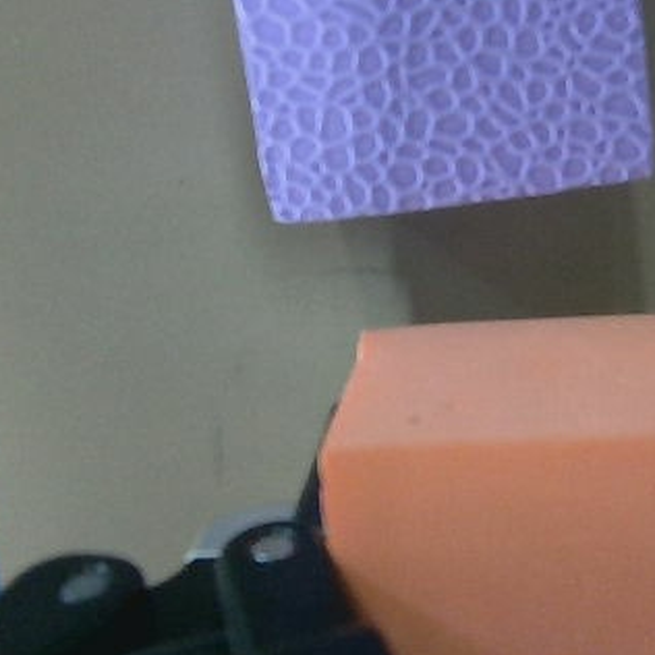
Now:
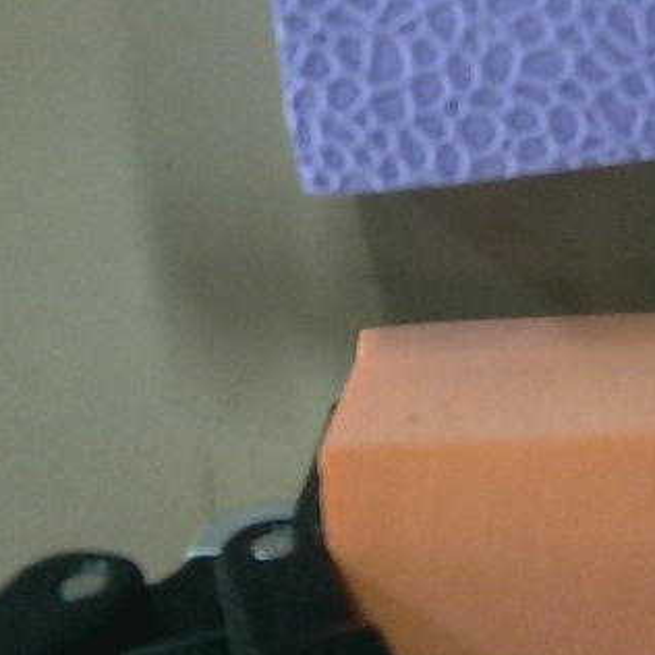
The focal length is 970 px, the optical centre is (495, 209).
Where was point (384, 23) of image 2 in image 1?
[331, 97]
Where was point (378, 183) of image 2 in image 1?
[329, 214]
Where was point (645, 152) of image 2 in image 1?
[530, 190]
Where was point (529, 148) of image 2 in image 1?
[442, 187]
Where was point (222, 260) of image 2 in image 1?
[227, 257]
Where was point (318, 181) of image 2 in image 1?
[284, 213]
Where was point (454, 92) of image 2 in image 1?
[385, 147]
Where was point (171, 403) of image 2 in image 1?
[187, 373]
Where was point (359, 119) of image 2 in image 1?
[314, 167]
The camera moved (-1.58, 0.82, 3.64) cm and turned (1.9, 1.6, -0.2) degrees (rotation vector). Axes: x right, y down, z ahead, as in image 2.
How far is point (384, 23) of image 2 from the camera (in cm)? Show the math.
Same point in image 1: (331, 97)
Lens distortion: small
With the camera's turn undone = (331, 97) rotated by (-1.9, -1.6, 0.2) degrees = (304, 128)
Parallax in y = 128 − 23 = 105 px
Pixels from centre = 128 − 209 = -81 px
Depth = (focal length × move down − pixels from centre × move ahead) / parallax = (970 × 0.82 − (-81) × 3.64) / 105 = (795.4 − (-294.84)) / 105 = 1090.24 / 105 = 10.4 cm
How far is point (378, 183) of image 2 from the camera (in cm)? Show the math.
Same point in image 1: (329, 214)
Lens distortion: small
With the camera's turn undone = (329, 214) rotated by (-1.9, -1.6, 0.2) degrees = (301, 246)
Parallax in x = 301 − 378 = -77 px
Pixels from centre = 301 − 495 = -194 px
Depth = (focal length × move right − pixels from centre × move ahead) / parallax = (970 × (-1.58) − (-194) × 3.64) / (-77) = (-1532.6 − (-706.16)) / (-77) = -826.44 / (-77) = 10.7 cm
